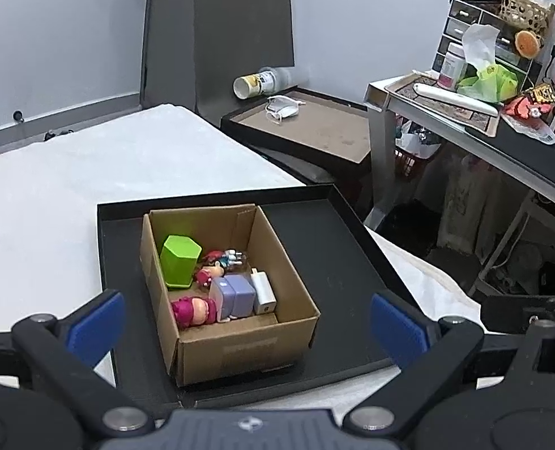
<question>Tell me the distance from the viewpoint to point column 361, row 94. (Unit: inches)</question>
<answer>46.4 in</answer>
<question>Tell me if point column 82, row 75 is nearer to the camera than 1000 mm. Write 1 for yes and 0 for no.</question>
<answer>0</answer>
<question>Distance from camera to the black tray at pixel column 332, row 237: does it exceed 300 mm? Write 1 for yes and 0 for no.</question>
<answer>1</answer>
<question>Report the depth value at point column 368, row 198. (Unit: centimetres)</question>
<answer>118.6 cm</answer>
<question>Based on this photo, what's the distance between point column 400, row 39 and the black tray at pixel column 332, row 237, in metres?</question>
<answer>0.669 m</answer>
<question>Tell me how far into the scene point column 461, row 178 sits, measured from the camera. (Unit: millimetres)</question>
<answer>911 mm</answer>
